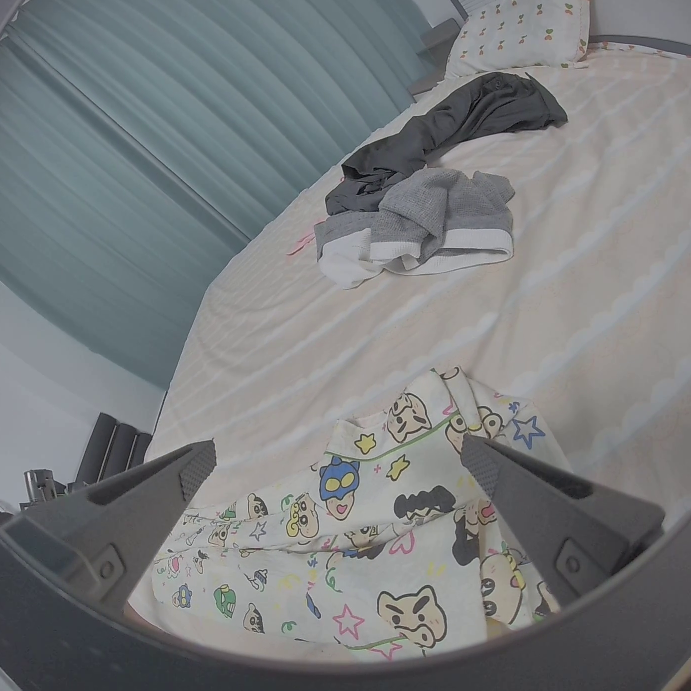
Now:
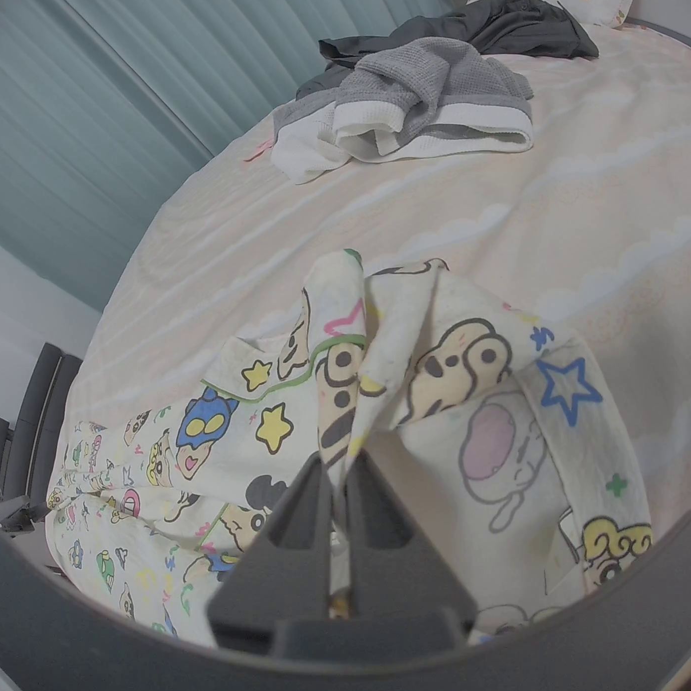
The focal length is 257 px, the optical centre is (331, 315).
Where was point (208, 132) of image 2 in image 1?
[242, 218]
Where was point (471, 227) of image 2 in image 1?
[472, 334]
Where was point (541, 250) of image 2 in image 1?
[514, 347]
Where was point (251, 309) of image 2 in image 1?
[333, 396]
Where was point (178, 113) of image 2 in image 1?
[213, 203]
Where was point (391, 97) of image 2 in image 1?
[410, 237]
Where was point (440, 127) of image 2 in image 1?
[446, 250]
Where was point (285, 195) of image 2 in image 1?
[337, 299]
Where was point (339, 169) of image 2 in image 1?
[376, 278]
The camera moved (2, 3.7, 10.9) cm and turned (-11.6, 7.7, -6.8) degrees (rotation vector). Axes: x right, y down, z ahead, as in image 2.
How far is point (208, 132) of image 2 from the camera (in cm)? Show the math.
Same point in image 1: (242, 218)
Lens distortion: too large to triangulate
Depth ≈ 109.1 cm
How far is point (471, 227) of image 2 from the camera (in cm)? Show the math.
Same point in image 1: (472, 334)
Lens distortion: too large to triangulate
Depth ≈ 14.1 cm
